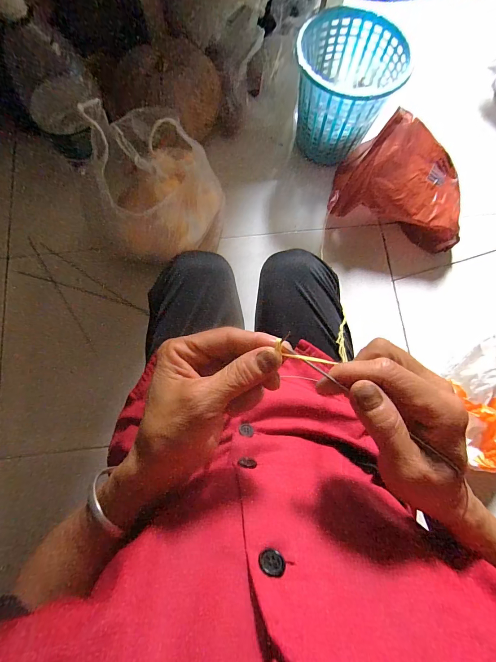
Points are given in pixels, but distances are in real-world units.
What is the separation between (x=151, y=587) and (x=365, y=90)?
1082 mm

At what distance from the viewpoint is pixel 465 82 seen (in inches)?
40.58

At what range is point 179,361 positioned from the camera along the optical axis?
22.3 cm

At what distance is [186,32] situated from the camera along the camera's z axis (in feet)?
2.72

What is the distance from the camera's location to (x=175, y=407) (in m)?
0.20

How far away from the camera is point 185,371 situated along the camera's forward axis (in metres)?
0.22

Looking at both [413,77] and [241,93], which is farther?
[413,77]

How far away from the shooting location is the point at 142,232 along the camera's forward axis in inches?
27.07

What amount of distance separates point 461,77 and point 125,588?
1497mm

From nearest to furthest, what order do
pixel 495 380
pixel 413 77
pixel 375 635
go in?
pixel 375 635 → pixel 495 380 → pixel 413 77

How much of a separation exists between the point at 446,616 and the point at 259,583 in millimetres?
110

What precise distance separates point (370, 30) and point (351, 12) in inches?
2.33

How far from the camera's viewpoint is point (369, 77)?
0.82 m

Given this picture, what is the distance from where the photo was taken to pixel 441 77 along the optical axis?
3.488 ft

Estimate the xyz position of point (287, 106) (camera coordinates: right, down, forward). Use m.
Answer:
(0.112, -0.633, 0.917)

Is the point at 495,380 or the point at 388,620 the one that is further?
the point at 495,380

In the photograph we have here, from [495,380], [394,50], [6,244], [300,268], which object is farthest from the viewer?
[6,244]

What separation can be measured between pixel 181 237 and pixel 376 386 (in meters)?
0.62

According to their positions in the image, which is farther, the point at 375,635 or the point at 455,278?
the point at 455,278

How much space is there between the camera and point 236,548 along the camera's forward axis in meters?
0.21

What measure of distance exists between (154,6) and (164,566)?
113.4 centimetres

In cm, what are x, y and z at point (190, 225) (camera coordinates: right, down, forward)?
(-12.7, -23.4, 71.6)

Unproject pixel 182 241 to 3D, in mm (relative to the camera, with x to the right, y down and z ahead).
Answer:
(-147, -203, 729)
